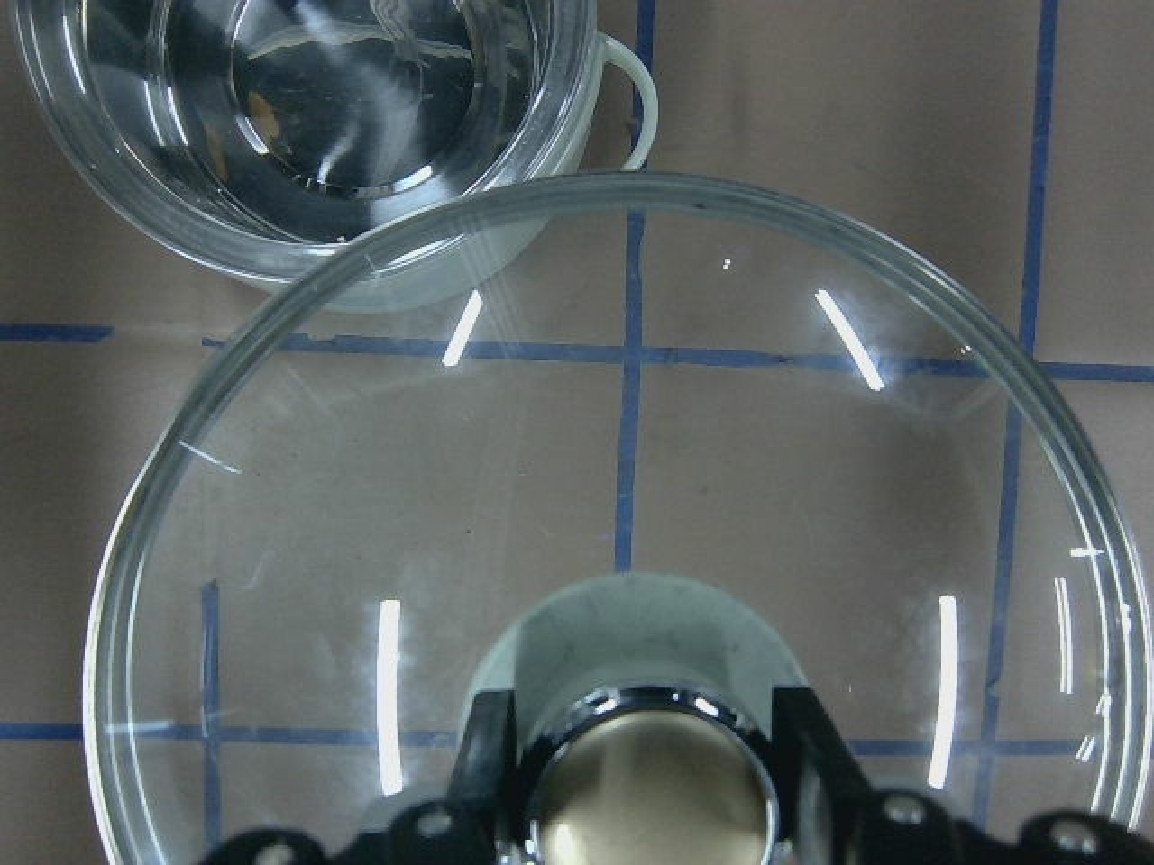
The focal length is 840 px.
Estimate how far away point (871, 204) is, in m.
0.493
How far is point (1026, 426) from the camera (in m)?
0.204
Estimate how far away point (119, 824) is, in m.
0.193
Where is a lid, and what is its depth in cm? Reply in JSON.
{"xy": [714, 386], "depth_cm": 49.9}
